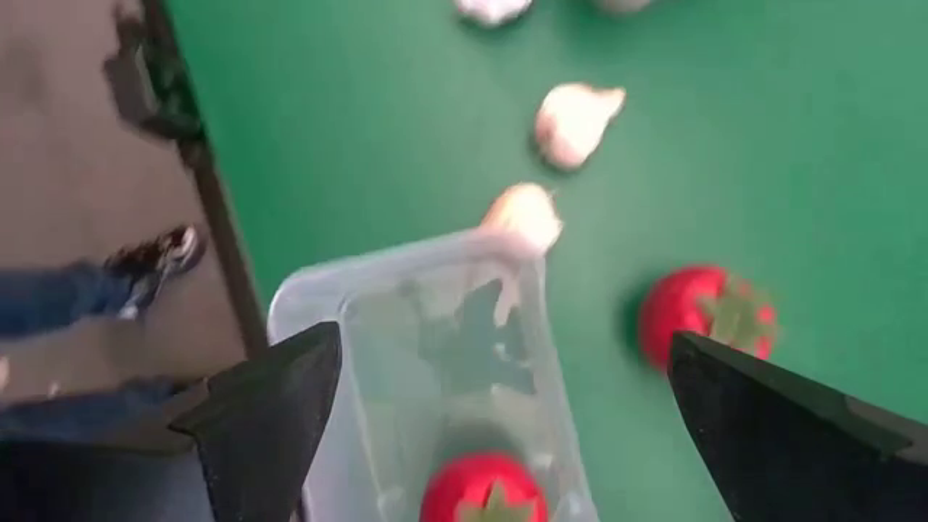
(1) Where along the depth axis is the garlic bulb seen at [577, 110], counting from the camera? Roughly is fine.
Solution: roughly 28 centimetres
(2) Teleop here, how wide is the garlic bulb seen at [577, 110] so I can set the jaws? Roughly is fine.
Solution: roughly 4 centimetres
